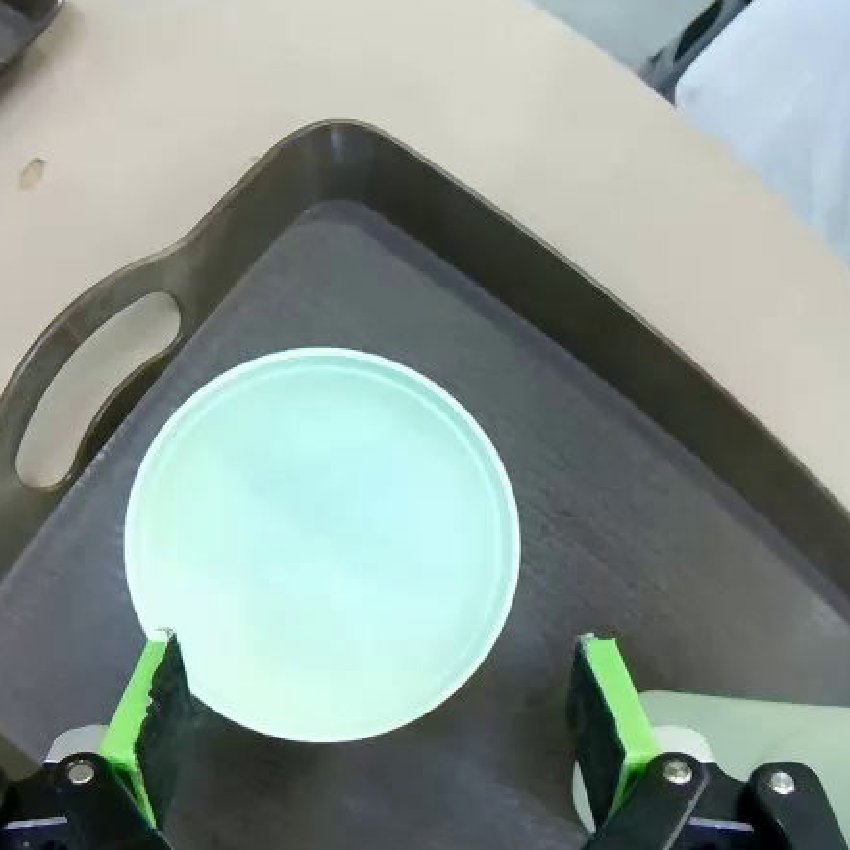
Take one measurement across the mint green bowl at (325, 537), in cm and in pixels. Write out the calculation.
Real size ≈ 11.2 cm
Edge pixels: (201, 389), (446, 698)
Apparent size = √((446 − 201)² + (698 − 389)²) = 394 px
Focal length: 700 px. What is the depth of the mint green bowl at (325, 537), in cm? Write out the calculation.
Depth = focal length × real size ÷ apparent size = 700 × 11.2 ÷ 394 = 19.9 cm
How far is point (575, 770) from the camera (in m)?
0.236
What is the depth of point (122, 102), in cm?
26.9
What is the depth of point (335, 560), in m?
0.204
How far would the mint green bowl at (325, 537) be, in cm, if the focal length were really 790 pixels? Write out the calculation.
Depth = focal length × real size ÷ apparent size = 790 × 11.2 ÷ 394 = 22.5 cm
